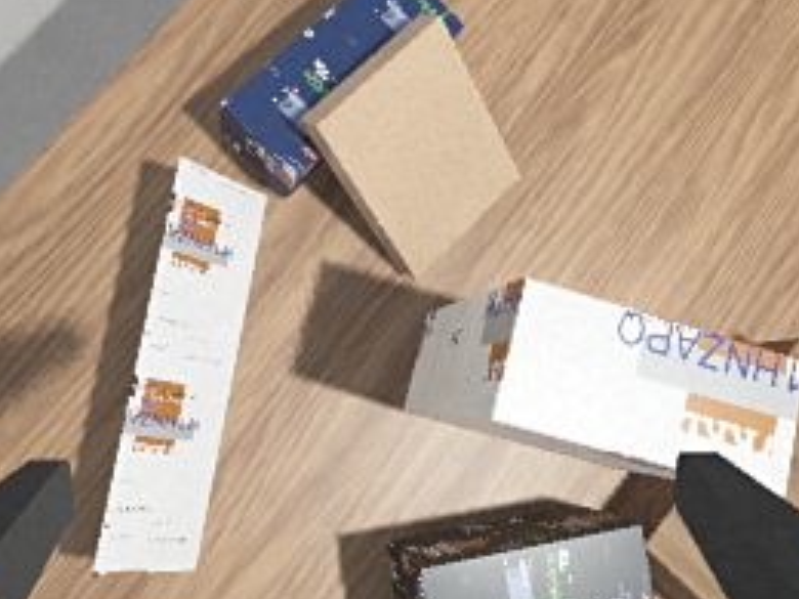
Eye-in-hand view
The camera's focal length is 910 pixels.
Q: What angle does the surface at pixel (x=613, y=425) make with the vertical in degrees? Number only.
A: 90
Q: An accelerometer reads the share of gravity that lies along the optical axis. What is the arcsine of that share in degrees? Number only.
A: 77
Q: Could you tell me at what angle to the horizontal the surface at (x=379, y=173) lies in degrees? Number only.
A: 35
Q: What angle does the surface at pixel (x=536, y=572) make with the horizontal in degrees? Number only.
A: 0
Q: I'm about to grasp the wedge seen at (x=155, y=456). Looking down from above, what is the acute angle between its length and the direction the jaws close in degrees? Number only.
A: 80
